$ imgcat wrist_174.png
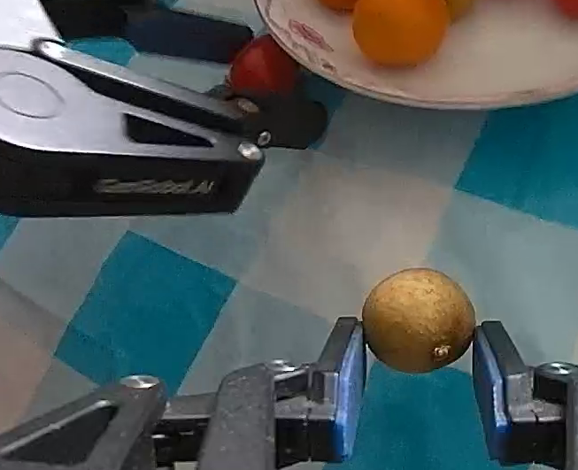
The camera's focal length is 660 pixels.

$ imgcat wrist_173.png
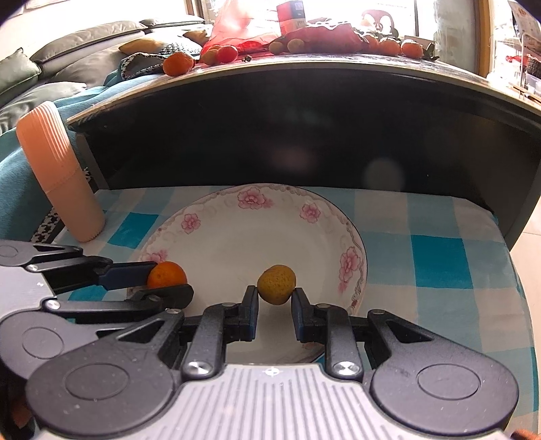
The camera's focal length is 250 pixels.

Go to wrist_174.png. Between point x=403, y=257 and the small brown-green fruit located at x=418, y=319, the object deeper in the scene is point x=403, y=257.
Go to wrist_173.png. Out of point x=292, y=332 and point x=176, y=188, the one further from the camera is point x=176, y=188.
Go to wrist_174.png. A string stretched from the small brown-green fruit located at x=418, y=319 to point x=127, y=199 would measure 7.2 centimetres.
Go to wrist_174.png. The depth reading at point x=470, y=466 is 17.5 centimetres.
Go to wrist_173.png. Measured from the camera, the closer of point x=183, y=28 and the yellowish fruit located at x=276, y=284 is the yellowish fruit located at x=276, y=284.
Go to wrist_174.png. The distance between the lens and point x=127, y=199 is 15.1 centimetres.
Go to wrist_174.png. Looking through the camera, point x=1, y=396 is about 23.5 centimetres away.
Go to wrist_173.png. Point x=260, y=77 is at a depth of 18.2 centimetres.
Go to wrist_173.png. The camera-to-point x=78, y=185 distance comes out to 23.3 centimetres.
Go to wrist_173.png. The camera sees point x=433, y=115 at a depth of 16.7 centimetres.
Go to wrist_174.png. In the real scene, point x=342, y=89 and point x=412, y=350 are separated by 14.3 centimetres, point to point.
